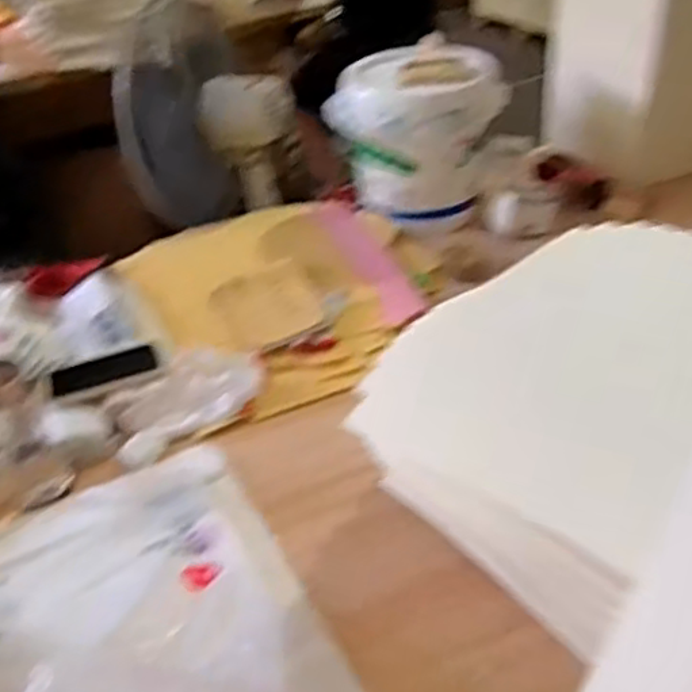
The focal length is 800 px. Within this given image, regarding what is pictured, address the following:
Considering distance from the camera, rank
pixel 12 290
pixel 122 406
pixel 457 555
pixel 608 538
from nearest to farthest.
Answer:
pixel 608 538
pixel 457 555
pixel 122 406
pixel 12 290

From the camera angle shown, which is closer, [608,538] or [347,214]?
[608,538]

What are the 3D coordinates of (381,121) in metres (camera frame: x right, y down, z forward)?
(0.055, -0.361, 1.316)

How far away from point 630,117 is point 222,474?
1010mm

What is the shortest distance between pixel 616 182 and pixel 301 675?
1060 millimetres

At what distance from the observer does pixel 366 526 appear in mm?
865

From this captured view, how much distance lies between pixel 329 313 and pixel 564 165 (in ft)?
1.87

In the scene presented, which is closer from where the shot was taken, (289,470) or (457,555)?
(457,555)

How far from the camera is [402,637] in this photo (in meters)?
0.76

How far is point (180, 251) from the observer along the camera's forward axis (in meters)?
1.34

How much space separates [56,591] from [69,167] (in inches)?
78.18

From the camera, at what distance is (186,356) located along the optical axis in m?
1.06

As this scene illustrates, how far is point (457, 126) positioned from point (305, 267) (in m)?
0.33

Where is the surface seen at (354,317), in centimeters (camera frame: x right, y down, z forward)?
(1.1, -4.1, 119.0)

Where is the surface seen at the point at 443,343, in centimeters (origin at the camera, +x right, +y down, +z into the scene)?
(9.5, -0.2, 80.1)

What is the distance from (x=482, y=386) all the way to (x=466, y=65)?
785 millimetres

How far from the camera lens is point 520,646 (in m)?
0.72

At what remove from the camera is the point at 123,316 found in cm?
118.9

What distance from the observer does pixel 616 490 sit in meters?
0.67

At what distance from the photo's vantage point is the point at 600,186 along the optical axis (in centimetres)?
145.4

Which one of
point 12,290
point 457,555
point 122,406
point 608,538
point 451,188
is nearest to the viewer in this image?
point 608,538

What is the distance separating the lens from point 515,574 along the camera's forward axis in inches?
28.98

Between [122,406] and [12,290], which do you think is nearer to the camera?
[122,406]
